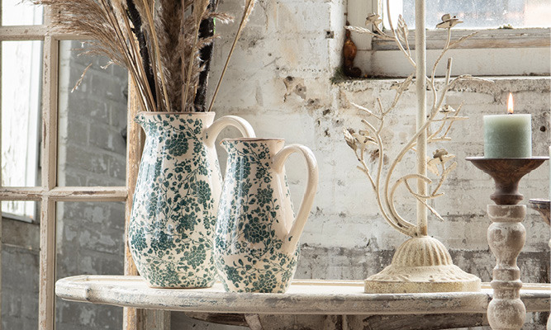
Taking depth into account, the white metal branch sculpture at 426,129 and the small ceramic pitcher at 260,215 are 1 foot apart.
